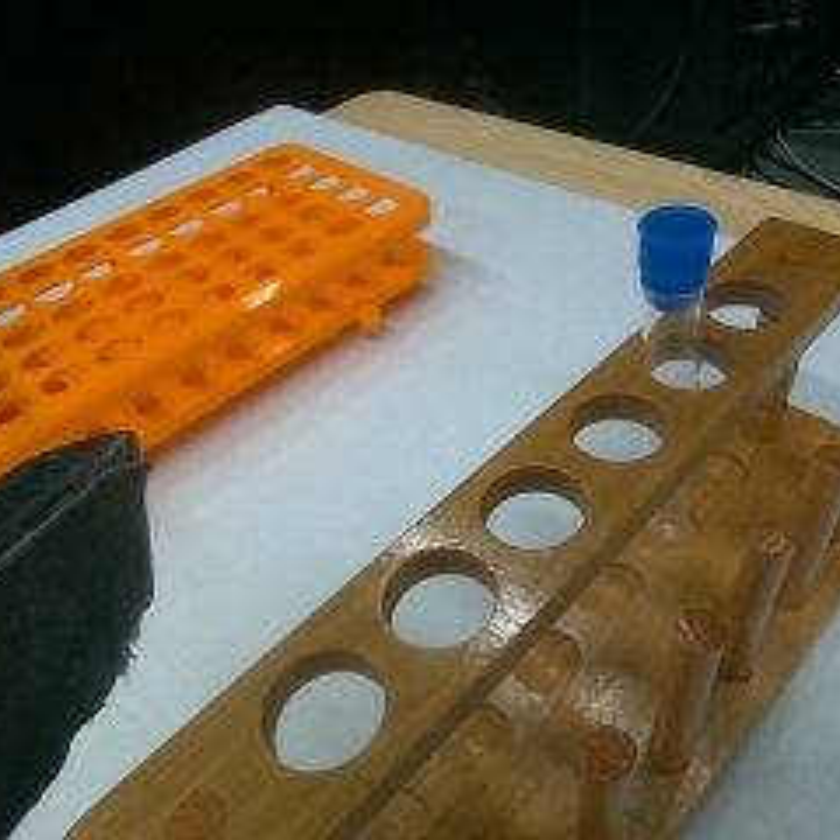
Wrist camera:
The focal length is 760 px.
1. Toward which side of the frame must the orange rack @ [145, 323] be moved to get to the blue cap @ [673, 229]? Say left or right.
Right
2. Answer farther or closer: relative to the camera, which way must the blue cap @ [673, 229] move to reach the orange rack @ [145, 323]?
Farther
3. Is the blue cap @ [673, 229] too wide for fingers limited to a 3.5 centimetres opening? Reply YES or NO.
NO
